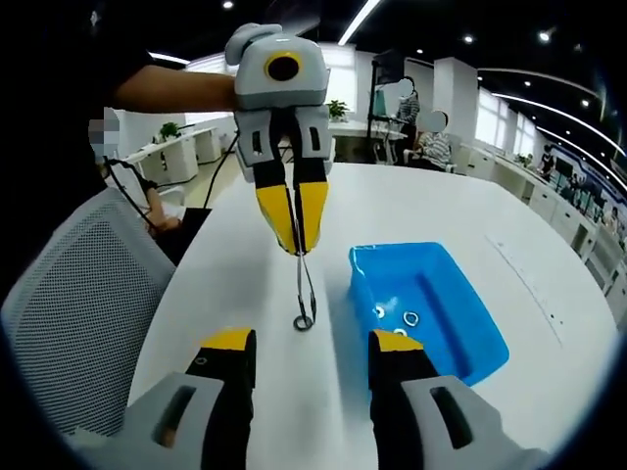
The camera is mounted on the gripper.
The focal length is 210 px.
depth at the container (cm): 16.2
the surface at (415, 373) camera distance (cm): 6.1
